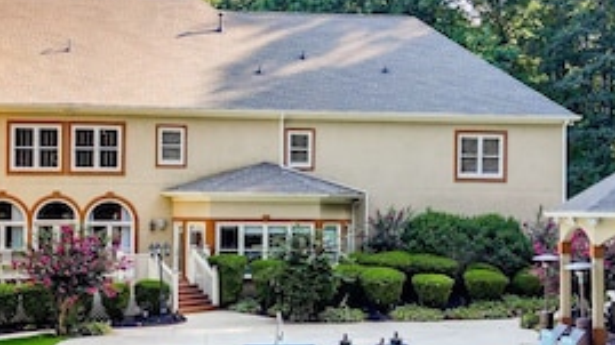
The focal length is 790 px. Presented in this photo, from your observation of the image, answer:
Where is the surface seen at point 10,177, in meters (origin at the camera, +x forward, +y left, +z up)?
(26.09, 9.43, -0.16)

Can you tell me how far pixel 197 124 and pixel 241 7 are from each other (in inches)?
759

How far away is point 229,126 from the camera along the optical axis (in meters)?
26.8

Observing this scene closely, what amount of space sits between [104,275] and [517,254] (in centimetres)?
1264

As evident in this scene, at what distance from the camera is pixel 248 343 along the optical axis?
18011 millimetres

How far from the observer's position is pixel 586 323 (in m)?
18.1

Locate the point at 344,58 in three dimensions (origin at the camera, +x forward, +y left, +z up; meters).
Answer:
(29.29, -1.38, 4.19)

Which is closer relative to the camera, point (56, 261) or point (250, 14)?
point (56, 261)

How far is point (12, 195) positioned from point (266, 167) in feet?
26.6

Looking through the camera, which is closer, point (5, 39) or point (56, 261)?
point (56, 261)

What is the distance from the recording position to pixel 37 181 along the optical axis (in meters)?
26.2

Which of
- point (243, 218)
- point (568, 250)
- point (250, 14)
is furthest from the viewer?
point (250, 14)

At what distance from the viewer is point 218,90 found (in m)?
27.2

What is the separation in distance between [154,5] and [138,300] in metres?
13.2

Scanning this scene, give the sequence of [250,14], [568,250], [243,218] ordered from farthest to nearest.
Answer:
[250,14]
[243,218]
[568,250]

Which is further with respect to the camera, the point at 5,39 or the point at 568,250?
the point at 5,39

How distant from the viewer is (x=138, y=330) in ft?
66.8

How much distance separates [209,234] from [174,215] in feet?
4.67

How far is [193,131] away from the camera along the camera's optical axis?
1051 inches

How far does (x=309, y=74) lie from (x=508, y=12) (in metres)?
16.1

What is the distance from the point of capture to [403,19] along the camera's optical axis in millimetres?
31923

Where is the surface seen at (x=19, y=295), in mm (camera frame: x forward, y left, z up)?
(20888, 7355, -3182)

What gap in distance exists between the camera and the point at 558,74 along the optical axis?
3797 centimetres
